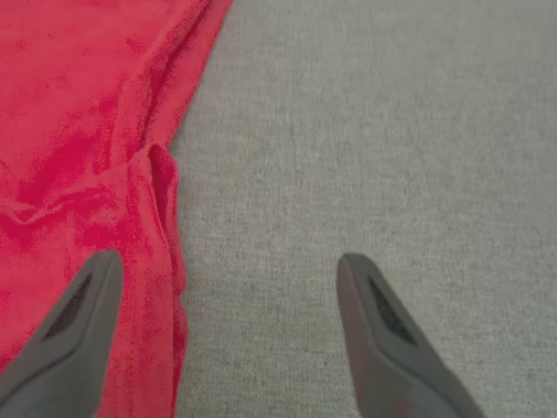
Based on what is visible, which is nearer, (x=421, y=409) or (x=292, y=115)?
(x=421, y=409)

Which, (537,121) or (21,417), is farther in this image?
(537,121)

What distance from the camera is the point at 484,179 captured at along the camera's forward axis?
25.3cm

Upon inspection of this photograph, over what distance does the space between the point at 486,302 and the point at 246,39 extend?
0.561ft

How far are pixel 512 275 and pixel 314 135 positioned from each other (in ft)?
0.326

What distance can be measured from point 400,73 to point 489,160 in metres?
0.064

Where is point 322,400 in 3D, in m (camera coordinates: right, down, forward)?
(0.014, 0.065, 0.191)

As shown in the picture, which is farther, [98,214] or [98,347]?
[98,214]

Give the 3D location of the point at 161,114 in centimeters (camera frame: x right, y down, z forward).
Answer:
(-5.2, -4.2, 23.4)

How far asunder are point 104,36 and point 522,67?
0.223 meters

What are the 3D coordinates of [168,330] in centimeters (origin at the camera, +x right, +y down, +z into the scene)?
(-3.6, 3.9, 17.5)

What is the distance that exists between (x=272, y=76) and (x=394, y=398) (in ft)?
0.685

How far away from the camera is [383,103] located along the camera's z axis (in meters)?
0.271

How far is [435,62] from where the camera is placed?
0.295 m

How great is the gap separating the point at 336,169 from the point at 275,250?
51mm

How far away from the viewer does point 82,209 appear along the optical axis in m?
0.198

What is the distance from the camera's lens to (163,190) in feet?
0.680

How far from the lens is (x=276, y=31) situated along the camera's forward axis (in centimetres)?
29.1

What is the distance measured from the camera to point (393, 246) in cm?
22.6

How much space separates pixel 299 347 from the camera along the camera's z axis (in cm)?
19.8

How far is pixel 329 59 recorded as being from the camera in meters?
0.283

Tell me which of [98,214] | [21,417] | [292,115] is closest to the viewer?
[21,417]

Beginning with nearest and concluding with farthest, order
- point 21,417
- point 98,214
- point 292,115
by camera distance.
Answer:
point 21,417 < point 98,214 < point 292,115
